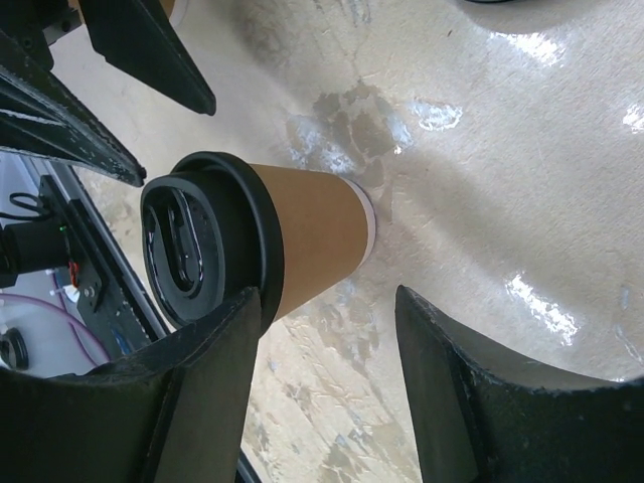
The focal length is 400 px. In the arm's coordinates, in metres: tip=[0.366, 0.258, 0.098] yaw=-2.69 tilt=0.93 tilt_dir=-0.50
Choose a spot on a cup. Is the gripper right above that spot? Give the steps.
Cup: at (231, 225)
Going straight down, the gripper lands at: (422, 260)
Gap right in the image: about -0.030 m
Gap up in the image: about 0.026 m
Image right, in the arm's axes = (cos(yaw), sin(yaw)) = (cos(-2.69), sin(-2.69)) = (-0.900, -0.436)
Image up, in the arm's axes = (-sin(yaw), cos(yaw)) = (0.436, -0.900)
Move = gap right * image right + gap up * image up = -0.030 * (-0.900, -0.436) + 0.026 * (0.436, -0.900) = (0.038, -0.010) m
Target = tip + move = (0.366, 0.258) + (0.038, -0.010) = (0.404, 0.248) m
Length of the move = sqrt(0.038^2 + (-0.010)^2) = 0.039 m
Lined up (within 0.02 m)? 0.039 >= 0.02, so no
